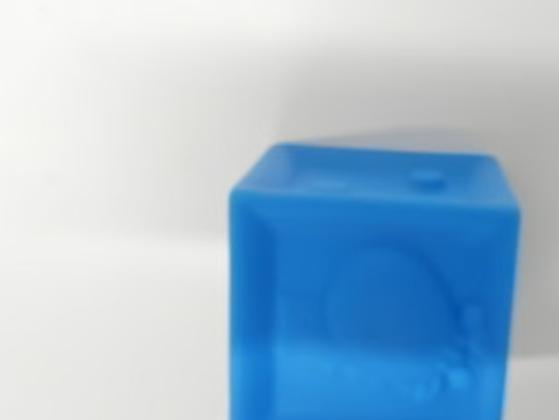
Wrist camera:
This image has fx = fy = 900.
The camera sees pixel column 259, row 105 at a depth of 21.6 centimeters.
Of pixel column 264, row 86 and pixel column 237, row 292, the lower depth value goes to pixel column 237, row 292.
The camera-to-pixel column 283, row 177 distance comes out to 18.1 centimeters.
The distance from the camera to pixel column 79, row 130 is 22.3 centimeters.
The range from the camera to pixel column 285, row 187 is 17.1 centimeters.
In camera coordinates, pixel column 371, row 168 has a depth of 19.2 centimeters.
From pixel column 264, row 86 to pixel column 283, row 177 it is 4.1 centimeters.
